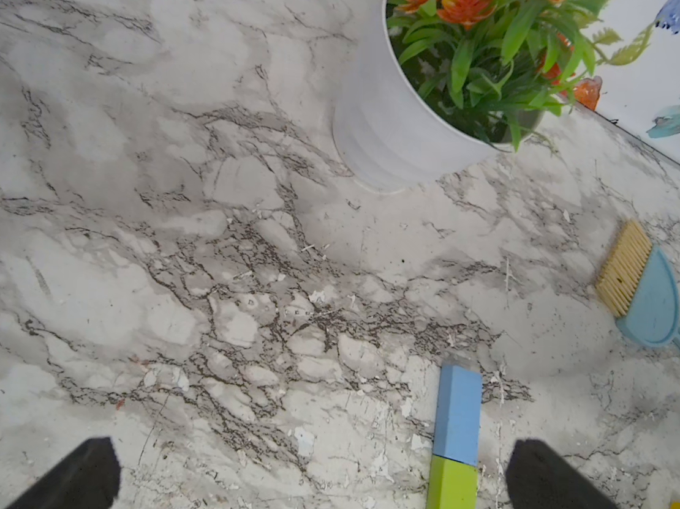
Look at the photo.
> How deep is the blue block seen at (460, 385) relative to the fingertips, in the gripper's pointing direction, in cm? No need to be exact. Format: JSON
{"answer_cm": 16}
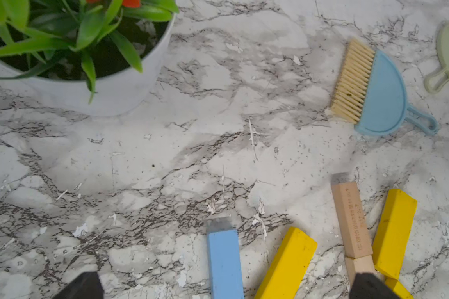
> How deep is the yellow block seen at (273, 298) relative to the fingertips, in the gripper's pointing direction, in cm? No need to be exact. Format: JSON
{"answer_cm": 9}
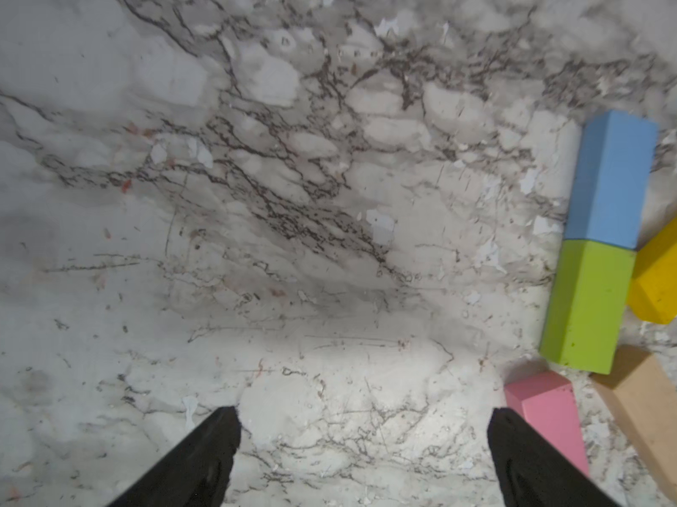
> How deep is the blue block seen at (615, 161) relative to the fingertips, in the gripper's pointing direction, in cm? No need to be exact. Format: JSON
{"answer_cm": 8}
